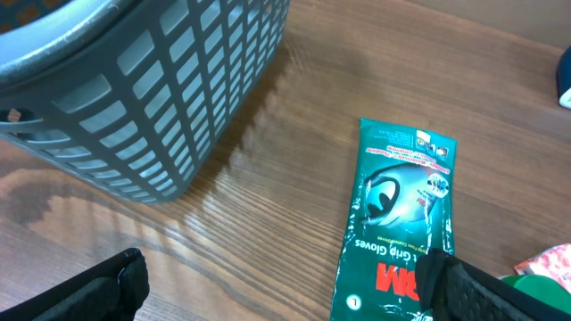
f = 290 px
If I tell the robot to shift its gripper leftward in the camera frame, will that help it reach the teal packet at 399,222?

no

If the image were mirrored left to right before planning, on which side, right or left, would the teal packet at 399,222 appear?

left

